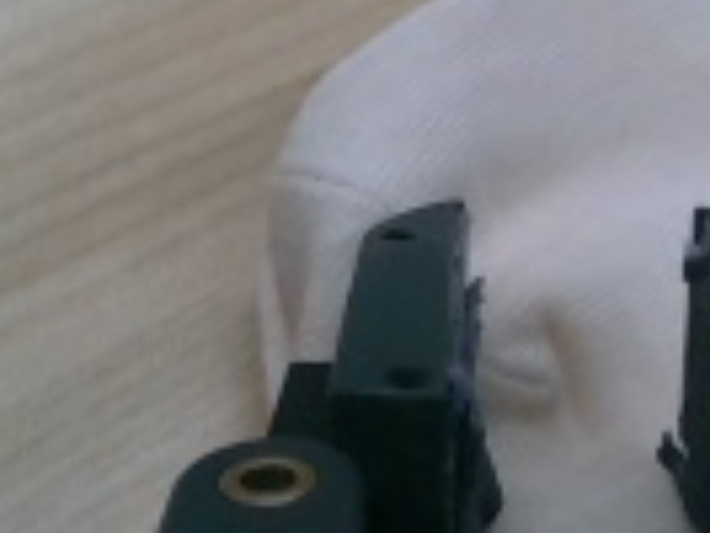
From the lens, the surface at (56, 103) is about 13.5 cm away.
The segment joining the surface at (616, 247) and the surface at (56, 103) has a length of 6.6 cm.
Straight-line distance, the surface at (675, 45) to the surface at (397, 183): 4.3 cm.
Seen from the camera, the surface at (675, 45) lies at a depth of 12.9 cm.
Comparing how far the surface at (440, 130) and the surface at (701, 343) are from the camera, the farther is the surface at (440, 130).
